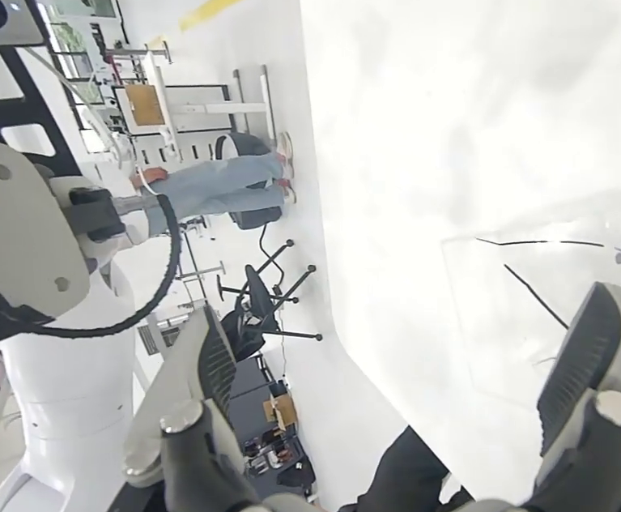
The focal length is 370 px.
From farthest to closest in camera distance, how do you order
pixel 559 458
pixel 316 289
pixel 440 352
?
pixel 316 289
pixel 440 352
pixel 559 458

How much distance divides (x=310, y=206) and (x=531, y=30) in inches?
90.33

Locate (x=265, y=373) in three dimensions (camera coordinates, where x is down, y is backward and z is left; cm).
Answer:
(145.5, -451.3, 49.0)

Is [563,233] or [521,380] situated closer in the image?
[563,233]

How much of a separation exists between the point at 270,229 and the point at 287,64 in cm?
141.9

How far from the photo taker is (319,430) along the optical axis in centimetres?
371.1

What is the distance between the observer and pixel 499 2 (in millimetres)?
171

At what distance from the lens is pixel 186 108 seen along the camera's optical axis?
266.3cm

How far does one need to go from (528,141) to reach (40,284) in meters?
0.215

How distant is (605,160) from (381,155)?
183mm

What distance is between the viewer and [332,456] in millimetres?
3555

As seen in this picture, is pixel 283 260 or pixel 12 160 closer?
pixel 12 160

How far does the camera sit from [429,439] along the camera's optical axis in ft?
1.053

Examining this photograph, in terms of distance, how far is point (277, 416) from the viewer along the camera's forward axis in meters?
4.356

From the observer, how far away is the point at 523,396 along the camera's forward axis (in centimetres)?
19.8

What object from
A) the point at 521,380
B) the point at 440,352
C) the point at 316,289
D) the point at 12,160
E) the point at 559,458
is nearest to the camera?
the point at 559,458

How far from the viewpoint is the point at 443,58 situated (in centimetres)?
21.3

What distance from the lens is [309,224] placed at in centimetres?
252.2

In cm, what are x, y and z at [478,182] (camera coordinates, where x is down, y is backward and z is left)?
(-4.4, -20.3, -10.2)

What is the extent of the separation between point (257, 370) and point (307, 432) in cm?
94.1

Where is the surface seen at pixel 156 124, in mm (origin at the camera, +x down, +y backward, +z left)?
(-831, -2687, 936)

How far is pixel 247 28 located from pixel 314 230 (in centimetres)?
140.2

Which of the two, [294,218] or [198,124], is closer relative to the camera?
[294,218]
